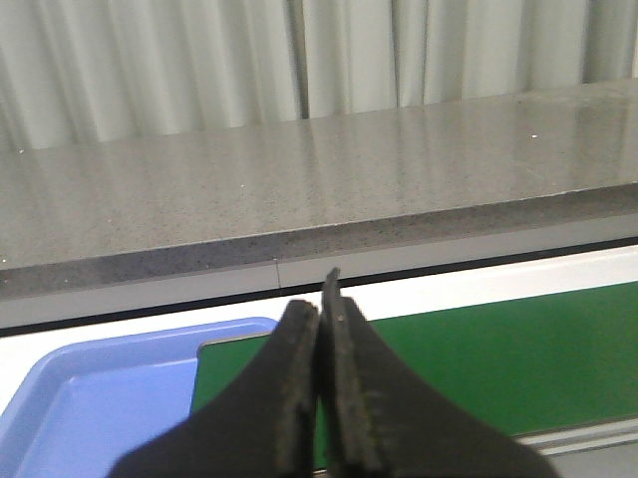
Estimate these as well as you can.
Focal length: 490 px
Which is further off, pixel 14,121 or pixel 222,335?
Pixel 14,121, I'd say.
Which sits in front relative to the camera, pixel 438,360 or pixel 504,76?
Pixel 438,360 is nearer.
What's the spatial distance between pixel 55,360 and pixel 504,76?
About 43.0 inches, straight-line.
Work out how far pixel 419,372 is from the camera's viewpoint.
Approximately 15.7 inches.
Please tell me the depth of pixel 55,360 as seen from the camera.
Approximately 20.4 inches.
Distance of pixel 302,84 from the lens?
I'd estimate 45.2 inches.
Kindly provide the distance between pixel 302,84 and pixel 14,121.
About 25.6 inches.
